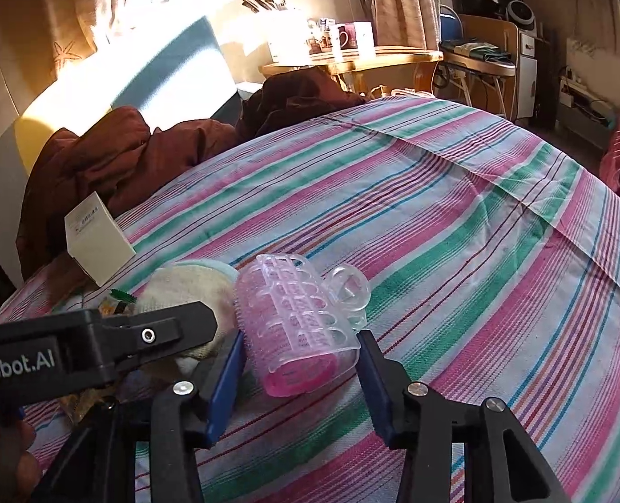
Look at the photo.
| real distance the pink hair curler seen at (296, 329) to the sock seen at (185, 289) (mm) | 66 |
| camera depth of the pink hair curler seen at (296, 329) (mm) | 95 |
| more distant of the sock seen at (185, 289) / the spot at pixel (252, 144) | spot at pixel (252, 144) |
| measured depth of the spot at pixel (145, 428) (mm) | 55 |
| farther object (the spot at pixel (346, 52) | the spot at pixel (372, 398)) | spot at pixel (346, 52) |
